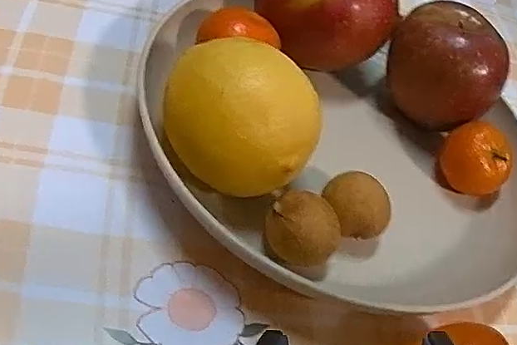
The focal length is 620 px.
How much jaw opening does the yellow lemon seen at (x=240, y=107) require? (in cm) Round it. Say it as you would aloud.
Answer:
Six centimetres
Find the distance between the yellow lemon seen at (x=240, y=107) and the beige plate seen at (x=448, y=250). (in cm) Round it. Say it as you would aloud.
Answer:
Twelve centimetres
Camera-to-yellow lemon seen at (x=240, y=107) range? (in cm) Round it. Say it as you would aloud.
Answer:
Twenty-one centimetres
